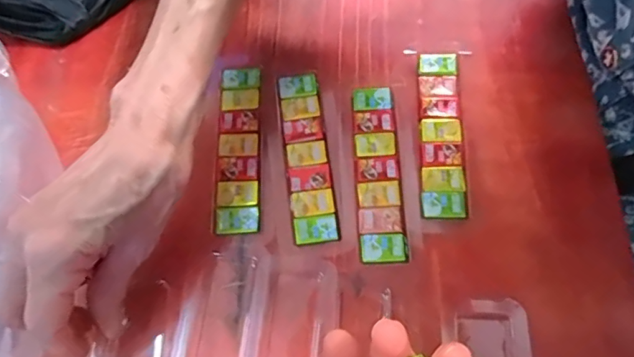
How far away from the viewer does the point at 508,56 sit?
34.3 centimetres

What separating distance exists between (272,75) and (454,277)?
18.0cm

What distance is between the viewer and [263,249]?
287mm

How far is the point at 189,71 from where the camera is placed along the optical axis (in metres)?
0.243

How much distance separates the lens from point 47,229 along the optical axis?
21.4cm

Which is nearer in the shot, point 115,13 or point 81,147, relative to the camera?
point 81,147

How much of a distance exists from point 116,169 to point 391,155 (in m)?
0.163

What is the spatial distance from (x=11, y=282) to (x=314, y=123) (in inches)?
7.46

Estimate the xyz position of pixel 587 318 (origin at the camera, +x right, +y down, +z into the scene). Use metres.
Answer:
(0.150, 0.078, 0.270)

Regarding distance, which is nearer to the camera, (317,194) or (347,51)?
(317,194)

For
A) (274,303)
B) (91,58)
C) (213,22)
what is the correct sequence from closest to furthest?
(213,22)
(274,303)
(91,58)

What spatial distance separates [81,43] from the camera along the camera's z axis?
1.189ft

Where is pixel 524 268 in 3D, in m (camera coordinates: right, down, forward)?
(0.122, 0.053, 0.285)

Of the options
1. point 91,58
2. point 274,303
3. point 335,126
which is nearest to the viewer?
point 274,303

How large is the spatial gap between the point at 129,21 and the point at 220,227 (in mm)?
188

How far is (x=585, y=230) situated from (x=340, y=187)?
148 mm

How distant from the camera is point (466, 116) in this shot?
32.6cm

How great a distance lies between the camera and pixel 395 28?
358 millimetres

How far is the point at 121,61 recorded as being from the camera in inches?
14.19

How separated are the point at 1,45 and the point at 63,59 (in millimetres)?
40

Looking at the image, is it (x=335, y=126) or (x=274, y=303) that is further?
(x=335, y=126)

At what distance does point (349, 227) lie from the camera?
0.954ft

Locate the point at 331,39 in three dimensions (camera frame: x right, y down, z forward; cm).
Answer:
(1.1, -10.2, 35.7)
